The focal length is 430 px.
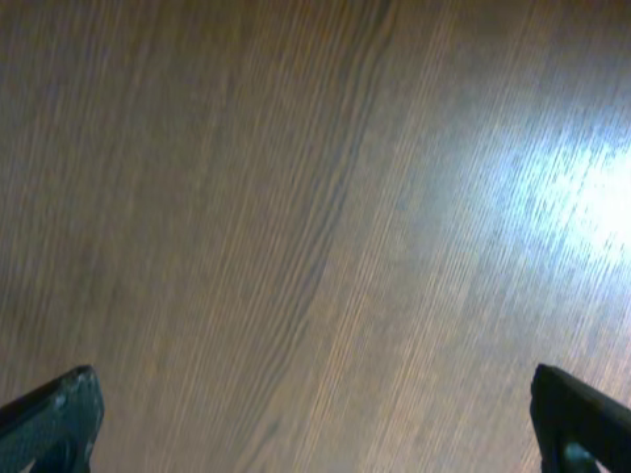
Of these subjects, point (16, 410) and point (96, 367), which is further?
point (96, 367)

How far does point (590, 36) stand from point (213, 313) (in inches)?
12.18

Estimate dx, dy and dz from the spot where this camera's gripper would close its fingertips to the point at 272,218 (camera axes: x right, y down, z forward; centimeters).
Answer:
(-2.6, -4.6, 18.7)

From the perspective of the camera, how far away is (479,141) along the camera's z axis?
0.284 m

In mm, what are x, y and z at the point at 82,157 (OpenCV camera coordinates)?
(-150, -51, 269)

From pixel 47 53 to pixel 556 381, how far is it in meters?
0.313

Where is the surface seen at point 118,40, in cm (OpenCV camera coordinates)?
(-12.3, -12.3, 26.2)

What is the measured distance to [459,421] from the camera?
1.008ft

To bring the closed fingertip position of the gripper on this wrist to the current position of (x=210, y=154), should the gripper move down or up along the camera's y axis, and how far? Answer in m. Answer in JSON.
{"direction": "up", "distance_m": 0.088}

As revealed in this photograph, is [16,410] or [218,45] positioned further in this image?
[218,45]

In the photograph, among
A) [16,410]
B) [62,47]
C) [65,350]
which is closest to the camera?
[16,410]

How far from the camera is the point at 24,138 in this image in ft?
0.873

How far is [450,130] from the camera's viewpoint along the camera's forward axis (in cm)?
28.2

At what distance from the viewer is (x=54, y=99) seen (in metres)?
0.264

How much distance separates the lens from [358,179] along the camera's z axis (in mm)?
282

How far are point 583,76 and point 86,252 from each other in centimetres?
34.8

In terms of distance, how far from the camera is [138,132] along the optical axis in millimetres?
270

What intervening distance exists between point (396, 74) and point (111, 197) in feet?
0.661

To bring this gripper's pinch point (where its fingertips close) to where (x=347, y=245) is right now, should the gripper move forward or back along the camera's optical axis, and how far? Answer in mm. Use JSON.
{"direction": "forward", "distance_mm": 192}

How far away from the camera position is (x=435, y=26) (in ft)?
0.896

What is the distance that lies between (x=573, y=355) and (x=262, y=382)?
8.74 inches

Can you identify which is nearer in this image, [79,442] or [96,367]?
[79,442]

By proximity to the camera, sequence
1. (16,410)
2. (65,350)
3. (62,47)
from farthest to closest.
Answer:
(65,350)
(62,47)
(16,410)

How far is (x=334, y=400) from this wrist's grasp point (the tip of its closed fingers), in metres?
0.220

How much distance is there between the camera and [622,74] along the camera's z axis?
28.4 centimetres

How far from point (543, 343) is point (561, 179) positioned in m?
0.115

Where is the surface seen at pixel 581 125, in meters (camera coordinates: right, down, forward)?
(0.178, -0.074, 0.286)
